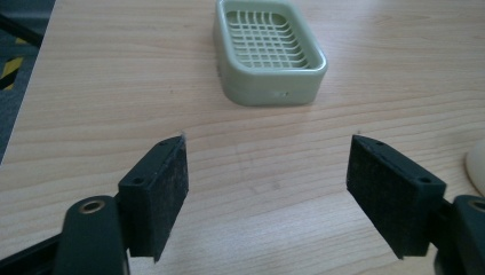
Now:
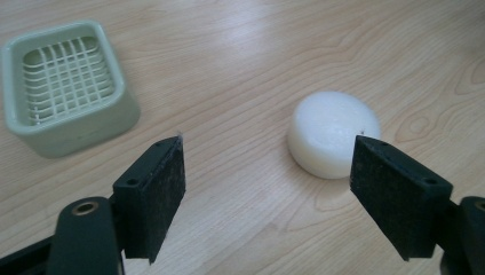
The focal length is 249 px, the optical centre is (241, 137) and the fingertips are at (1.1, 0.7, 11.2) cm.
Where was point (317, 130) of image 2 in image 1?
out of view
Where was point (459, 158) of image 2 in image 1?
out of view
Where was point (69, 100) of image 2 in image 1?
[264, 59]
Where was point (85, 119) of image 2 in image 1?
[289, 78]
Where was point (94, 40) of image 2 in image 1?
[282, 19]
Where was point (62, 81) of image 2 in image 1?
[256, 43]
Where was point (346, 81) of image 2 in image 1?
out of view
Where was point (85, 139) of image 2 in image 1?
[275, 96]
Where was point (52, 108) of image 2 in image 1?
[250, 61]
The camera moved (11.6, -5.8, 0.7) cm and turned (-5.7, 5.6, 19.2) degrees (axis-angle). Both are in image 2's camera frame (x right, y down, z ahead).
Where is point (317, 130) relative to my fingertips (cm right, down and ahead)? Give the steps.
Same point in image 1: out of view, so can't triangulate
Depth ≈ 17.3 cm
Right of the camera = (x − centre x) × depth ÷ focal length = (317 − 241) × 17.3 ÷ 249 = 5.3 cm
Down from the camera = (y − centre y) × depth ÷ focal length = (130 − 137) × 17.3 ÷ 249 = -0.5 cm
Offset = (right, down, depth) − fingertips = (5.3, -0.5, 17.3) − (1.1, 0.7, 11.2) = (4.2, -1.2, 6.1) cm
If I closed now, would that point be between the fingertips? no
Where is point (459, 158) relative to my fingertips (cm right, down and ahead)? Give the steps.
Same point in image 1: out of view, so can't triangulate
Depth ≈ 20.4 cm
Right of the camera ≈ 18.1 cm
Down from the camera ≈ 1.8 cm
Offset = (right, down, depth) − fingertips = (18.1, 1.8, 20.4) − (1.1, 0.7, 11.2) = (17.0, 1.1, 9.2) cm
If I closed now, would that point be between the fingertips? no
